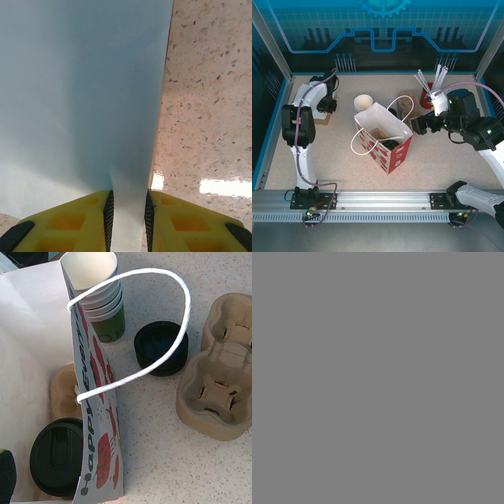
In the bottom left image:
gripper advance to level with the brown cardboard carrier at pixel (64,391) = 29.6cm.
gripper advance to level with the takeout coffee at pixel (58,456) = 14.9cm.
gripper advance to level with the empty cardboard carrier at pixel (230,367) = 24.8cm.
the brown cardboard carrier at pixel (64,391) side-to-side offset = Left: 12.1cm.
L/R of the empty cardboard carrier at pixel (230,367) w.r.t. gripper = Right.
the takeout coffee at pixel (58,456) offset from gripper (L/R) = Left: 9.0cm.
